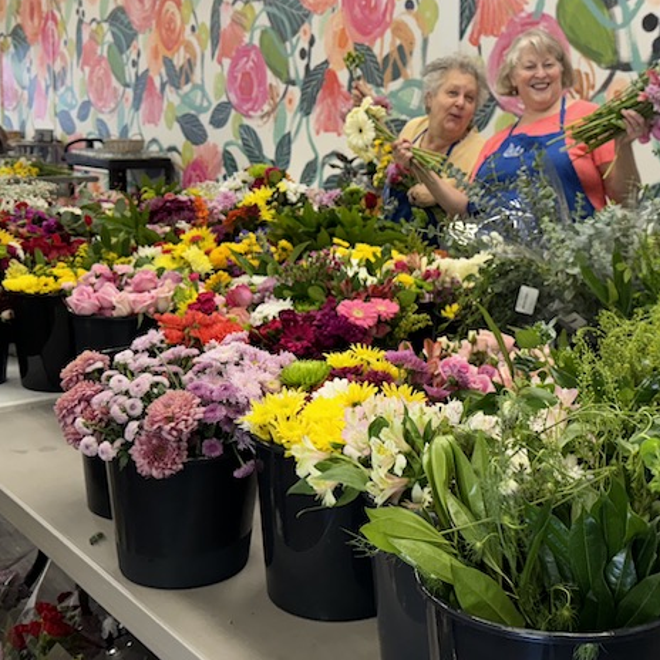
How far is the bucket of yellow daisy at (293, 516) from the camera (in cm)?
113.3
